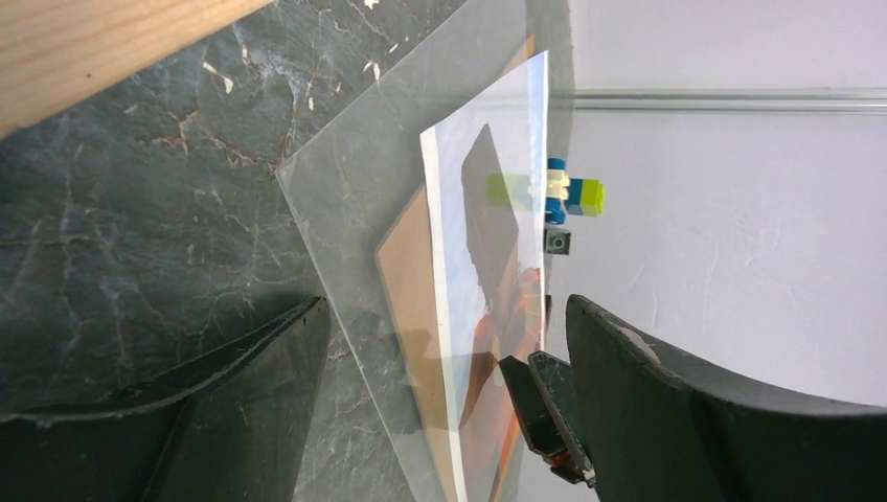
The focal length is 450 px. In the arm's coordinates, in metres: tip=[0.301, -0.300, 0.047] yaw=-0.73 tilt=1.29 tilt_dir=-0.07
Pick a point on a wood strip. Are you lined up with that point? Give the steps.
Wood strip: at (78, 44)
Where the gripper would land if it went straight down: (340, 295)
Gap right in the picture ≈ -0.074 m
Gap up in the picture ≈ 0.071 m
Picture right, in the arm's axes = (cos(yaw), sin(yaw)) = (cos(-0.73), sin(-0.73)) = (0.745, -0.667)
Picture up, in the arm's axes = (-sin(yaw), cos(yaw)) = (0.667, 0.745)
Move = gap right × picture right + gap up × picture up = -0.074 × (0.745, -0.667) + 0.071 × (0.667, 0.745) = (-0.008, 0.102) m
Goal = tip + move = (0.301, -0.300) + (-0.008, 0.102) = (0.293, -0.198) m
Distance to move = √((-0.008)² + 0.102²) = 0.102 m
Lined up (within 0.02 m)? 0.102 ≥ 0.02, so no
